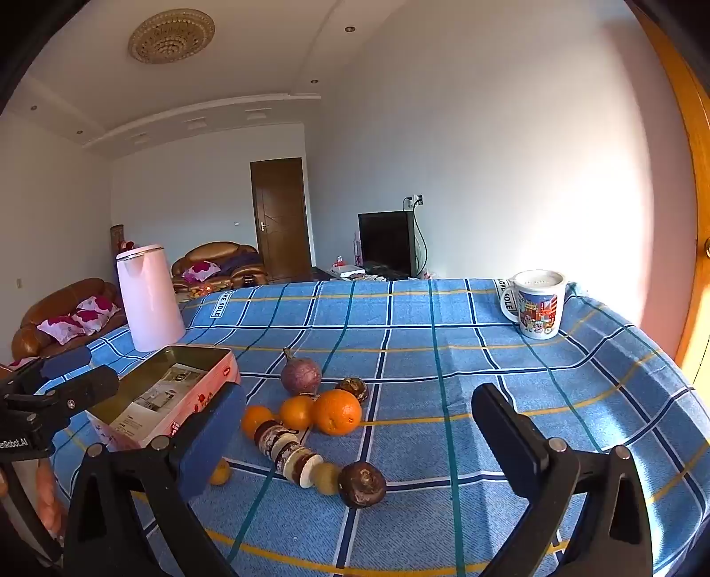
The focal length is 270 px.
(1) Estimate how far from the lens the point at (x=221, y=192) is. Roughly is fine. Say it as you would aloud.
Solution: three hundred seventy centimetres
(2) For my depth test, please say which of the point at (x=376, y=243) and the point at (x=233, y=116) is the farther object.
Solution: the point at (x=233, y=116)
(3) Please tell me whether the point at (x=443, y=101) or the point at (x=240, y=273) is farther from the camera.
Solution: the point at (x=240, y=273)
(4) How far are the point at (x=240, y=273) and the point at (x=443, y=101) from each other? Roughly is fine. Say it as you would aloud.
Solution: two hundred ninety-six centimetres
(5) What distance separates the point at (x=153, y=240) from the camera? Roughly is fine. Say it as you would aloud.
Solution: three hundred thirty-seven centimetres
